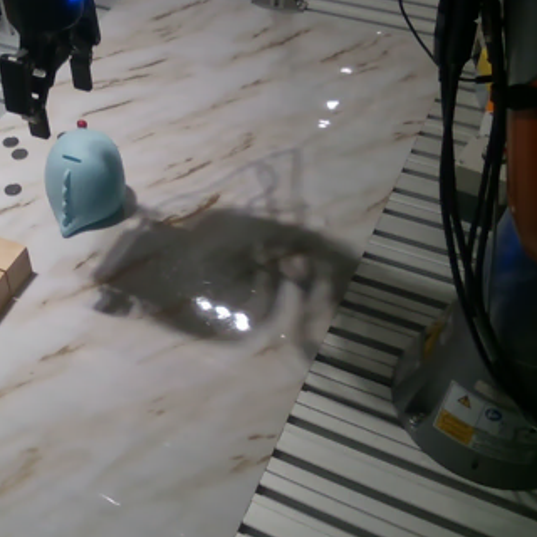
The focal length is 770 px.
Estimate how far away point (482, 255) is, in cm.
69.6
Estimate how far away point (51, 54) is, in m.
0.76
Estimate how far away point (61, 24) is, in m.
0.72
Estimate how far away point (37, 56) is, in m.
0.74
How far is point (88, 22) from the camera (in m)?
0.81
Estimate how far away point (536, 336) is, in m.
0.65
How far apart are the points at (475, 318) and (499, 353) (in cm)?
3.6
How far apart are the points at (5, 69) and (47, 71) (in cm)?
4.6
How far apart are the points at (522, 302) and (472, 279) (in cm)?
5.0
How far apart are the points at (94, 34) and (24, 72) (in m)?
0.13
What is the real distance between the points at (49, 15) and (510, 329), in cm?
49.7
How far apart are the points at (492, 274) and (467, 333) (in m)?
0.06
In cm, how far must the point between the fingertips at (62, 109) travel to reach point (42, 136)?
5.0
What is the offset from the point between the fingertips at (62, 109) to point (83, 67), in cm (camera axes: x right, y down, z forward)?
2.2, -4.6, 0.2
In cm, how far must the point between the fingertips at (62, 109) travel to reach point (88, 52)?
6.6
